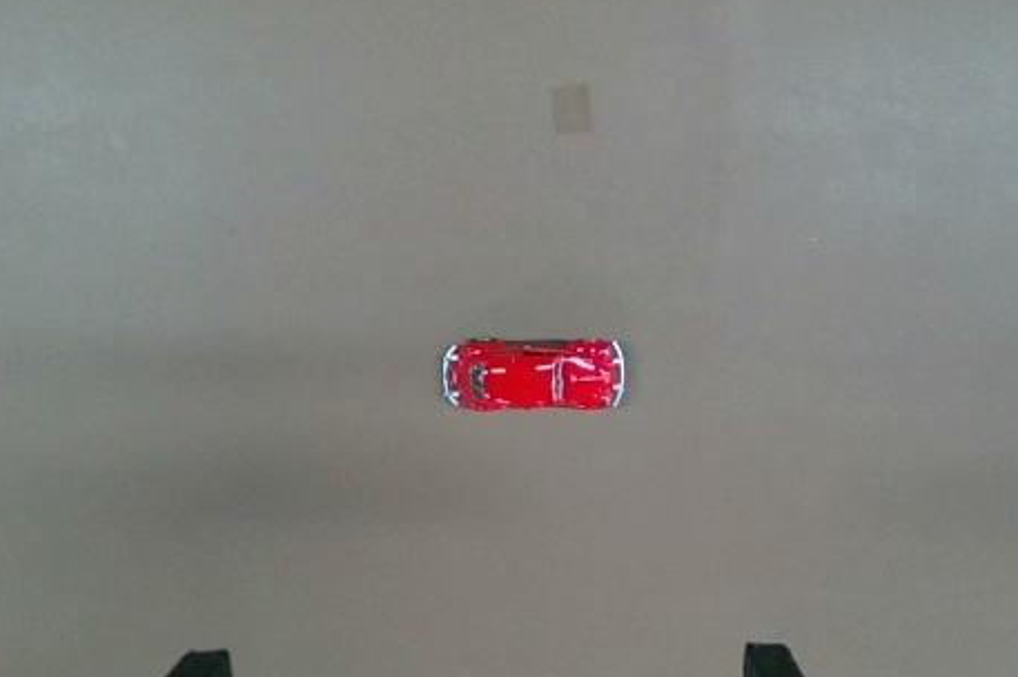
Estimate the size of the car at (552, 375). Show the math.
True span ~ 11.8 cm
Edges: (442, 375), (622, 375)
Span in pixels = 622 - 442 = 180 px
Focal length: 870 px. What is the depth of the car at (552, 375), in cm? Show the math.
Depth = focal length * true span / span in pixels = 870 * 11.8 / 180 = 57.0 cm
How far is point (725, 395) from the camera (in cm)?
57.6
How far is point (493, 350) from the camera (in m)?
0.561
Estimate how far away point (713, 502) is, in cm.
58.6
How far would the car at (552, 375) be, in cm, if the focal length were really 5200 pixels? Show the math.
Depth = focal length * true span / span in pixels = 5200 * 11.8 / 180 = 340.9 cm
